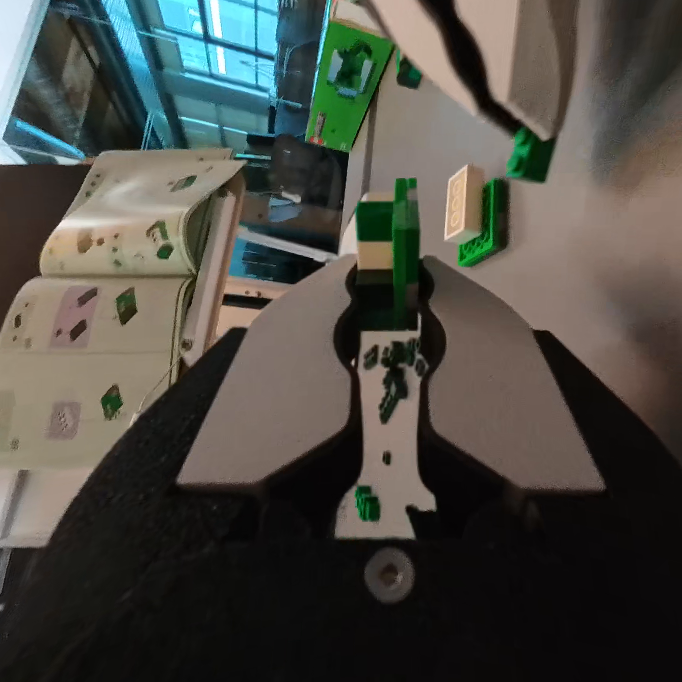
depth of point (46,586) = 61 mm
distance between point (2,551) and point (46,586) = 4438 mm
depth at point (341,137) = 619 mm
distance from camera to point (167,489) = 69 mm
